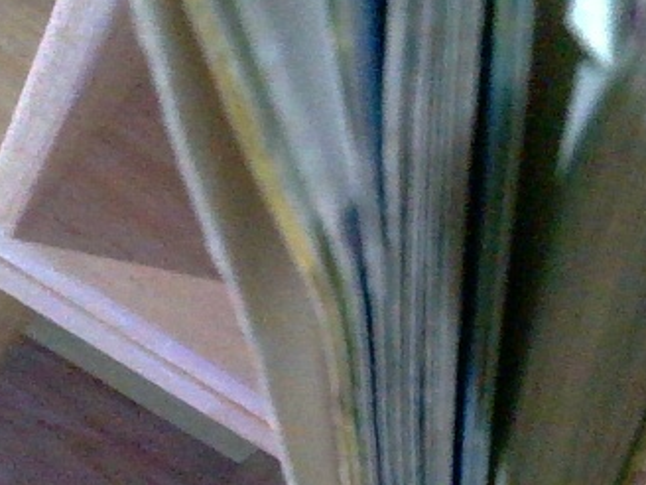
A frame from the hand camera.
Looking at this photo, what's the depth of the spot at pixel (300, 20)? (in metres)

0.06 m

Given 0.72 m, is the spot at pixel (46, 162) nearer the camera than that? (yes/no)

Yes

